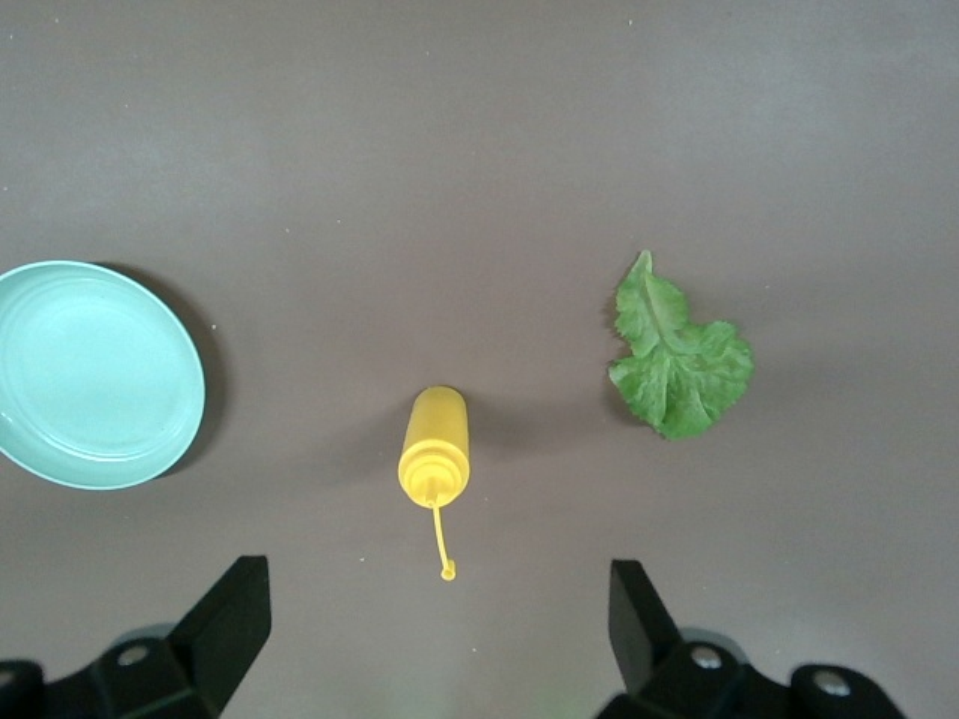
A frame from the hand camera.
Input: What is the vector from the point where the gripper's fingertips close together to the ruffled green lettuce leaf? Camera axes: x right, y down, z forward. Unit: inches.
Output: 7.3, -2.4, 13.6
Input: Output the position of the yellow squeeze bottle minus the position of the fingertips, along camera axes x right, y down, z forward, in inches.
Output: -0.8, -0.1, 8.6
